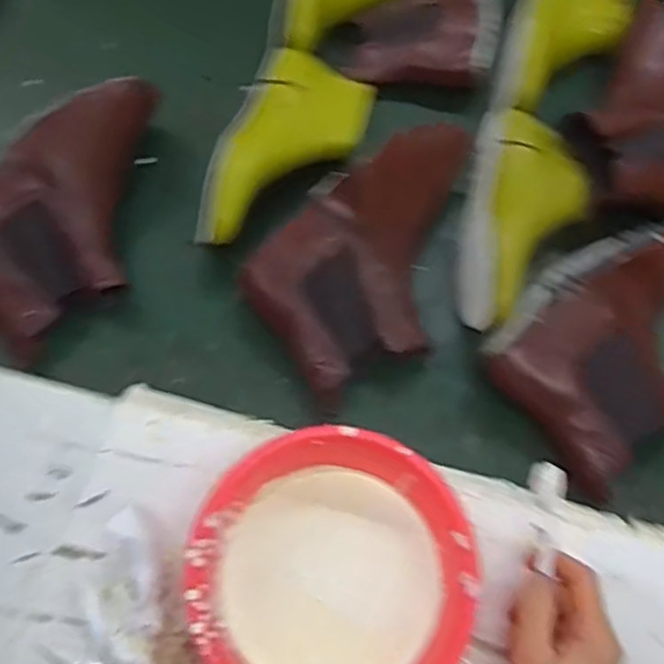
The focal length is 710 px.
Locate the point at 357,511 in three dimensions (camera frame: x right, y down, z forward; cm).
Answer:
(2.0, 13.7, 54.5)

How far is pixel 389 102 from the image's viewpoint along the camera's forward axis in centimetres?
75.1

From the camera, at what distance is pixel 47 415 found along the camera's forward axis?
1.928ft

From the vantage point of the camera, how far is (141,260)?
0.684 metres

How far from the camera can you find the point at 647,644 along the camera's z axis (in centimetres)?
52.8

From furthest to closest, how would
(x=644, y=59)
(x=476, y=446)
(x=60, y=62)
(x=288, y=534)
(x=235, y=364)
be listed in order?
1. (x=60, y=62)
2. (x=644, y=59)
3. (x=235, y=364)
4. (x=476, y=446)
5. (x=288, y=534)

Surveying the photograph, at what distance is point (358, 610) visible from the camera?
1.665 feet

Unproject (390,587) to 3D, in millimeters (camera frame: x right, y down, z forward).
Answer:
(43, 185, 514)

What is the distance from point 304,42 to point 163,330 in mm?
371

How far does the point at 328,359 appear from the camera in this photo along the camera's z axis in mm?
612

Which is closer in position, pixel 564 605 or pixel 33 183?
pixel 564 605

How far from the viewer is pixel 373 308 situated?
0.628 m

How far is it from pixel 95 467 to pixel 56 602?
0.335ft

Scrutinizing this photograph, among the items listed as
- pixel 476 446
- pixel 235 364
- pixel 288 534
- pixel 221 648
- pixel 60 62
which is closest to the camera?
pixel 221 648

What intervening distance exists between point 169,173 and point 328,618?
1.579 ft

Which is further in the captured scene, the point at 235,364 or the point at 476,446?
the point at 235,364

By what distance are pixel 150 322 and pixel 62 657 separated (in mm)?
286

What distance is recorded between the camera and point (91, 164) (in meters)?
0.685

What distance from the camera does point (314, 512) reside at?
0.543 metres

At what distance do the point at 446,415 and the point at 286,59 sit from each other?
1.347ft

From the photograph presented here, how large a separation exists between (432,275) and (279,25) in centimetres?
33.5

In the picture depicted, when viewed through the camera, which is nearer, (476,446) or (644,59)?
(476,446)

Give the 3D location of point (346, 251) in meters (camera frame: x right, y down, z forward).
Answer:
(0.013, -0.072, 0.625)
